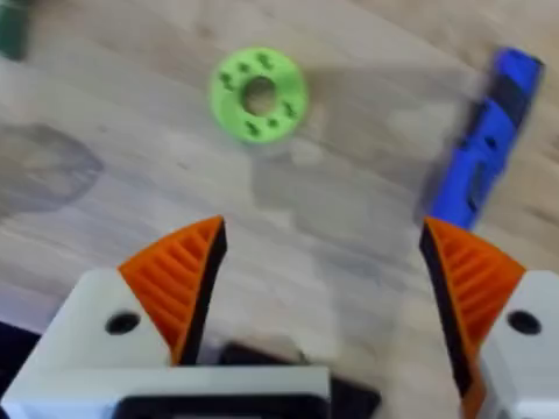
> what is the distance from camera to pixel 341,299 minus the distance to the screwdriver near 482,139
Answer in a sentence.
The offset in depth of pixel 341,299 relative to the screwdriver near 482,139 is 9.4cm.
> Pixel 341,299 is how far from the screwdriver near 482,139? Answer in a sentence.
The Euclidean distance from the screwdriver near 482,139 to pixel 341,299 measures 23.0cm.
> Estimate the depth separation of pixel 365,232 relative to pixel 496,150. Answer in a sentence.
Subtracting the depth of pixel 496,150 from that of pixel 365,232 gives 6.2cm.
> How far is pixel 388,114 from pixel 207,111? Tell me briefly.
Straight-line distance, pixel 388,114 to pixel 207,111: 17.8cm.
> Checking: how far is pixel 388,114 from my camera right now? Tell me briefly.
Pixel 388,114 is at a depth of 41.8cm.
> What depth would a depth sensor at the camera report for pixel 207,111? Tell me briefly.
From the viewpoint of this photo, pixel 207,111 is 41.9cm away.
